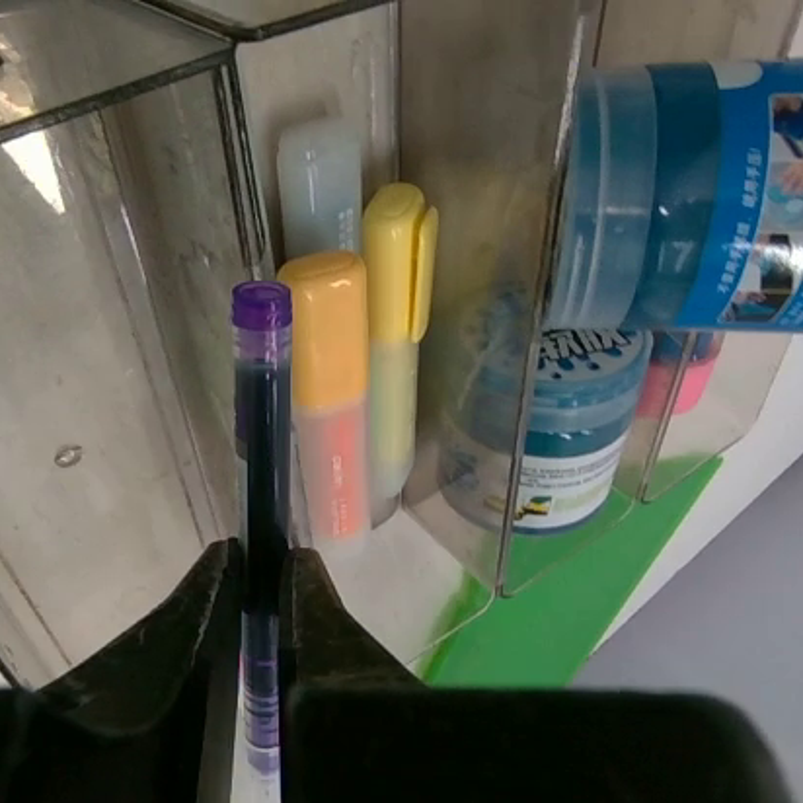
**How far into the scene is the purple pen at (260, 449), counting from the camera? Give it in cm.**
12.2 centimetres

